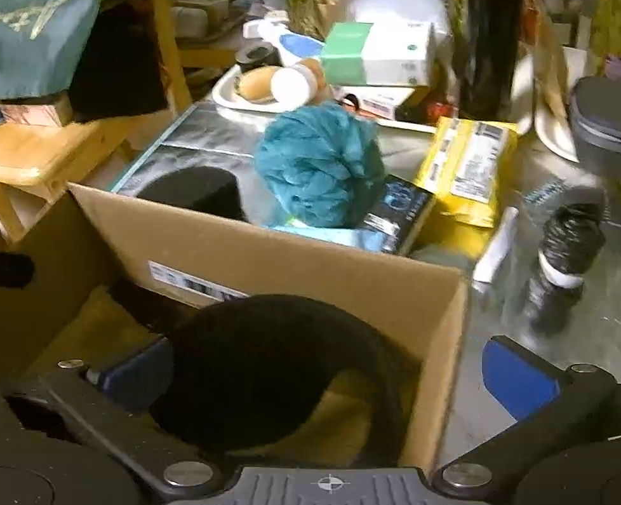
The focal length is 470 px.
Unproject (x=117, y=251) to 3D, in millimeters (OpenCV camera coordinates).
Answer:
(-133, 1, 311)

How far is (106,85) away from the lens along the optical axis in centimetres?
73.2

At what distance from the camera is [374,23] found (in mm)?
554

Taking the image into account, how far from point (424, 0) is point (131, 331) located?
1.928ft

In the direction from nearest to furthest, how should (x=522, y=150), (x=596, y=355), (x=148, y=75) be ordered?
(x=596, y=355)
(x=522, y=150)
(x=148, y=75)

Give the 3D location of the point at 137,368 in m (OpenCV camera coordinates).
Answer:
(-0.041, 0.027, 0.105)

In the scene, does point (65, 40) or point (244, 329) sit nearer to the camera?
point (244, 329)

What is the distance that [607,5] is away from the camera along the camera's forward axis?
1.558 ft

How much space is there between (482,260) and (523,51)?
1.395ft

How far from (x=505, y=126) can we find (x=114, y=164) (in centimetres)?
67.8

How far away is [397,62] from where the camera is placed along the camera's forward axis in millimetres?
513

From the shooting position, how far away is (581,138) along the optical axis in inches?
16.22

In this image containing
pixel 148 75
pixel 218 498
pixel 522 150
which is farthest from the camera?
pixel 148 75

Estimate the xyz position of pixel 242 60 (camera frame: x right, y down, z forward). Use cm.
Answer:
(-9.7, -27.0, 63.2)

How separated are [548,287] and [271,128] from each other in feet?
0.905

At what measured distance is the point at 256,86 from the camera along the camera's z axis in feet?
1.957

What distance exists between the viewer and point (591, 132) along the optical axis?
15.77 inches

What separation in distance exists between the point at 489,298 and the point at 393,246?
0.095 metres

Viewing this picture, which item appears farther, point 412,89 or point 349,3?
point 349,3

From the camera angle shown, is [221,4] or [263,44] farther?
[221,4]

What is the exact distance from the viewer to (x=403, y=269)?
0.217 metres

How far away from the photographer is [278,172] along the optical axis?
0.427 m
